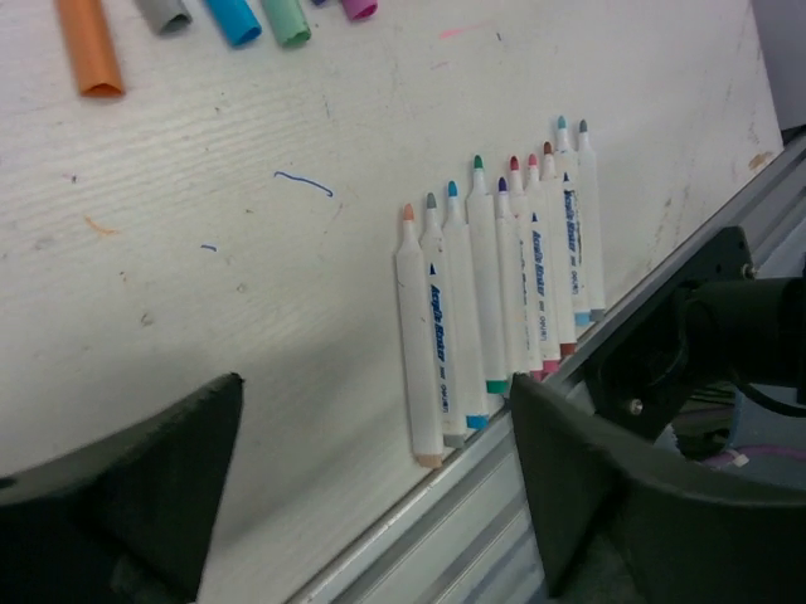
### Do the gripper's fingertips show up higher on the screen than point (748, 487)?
yes

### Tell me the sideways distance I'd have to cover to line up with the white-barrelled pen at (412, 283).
9 mm to the right

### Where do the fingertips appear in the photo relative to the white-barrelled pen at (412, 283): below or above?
below

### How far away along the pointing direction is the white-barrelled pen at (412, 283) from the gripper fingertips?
69 mm

